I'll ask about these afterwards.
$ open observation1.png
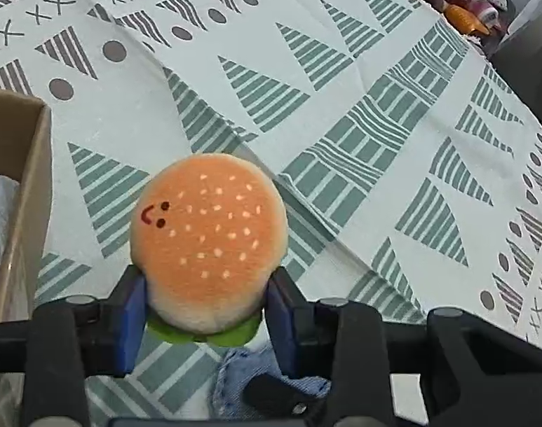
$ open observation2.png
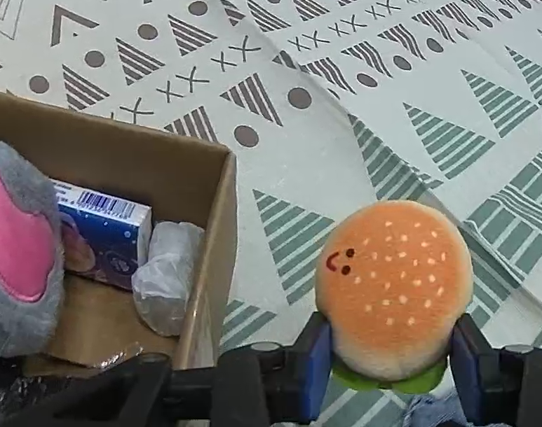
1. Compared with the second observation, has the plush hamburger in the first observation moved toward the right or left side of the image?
left
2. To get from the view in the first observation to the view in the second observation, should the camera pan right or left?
left
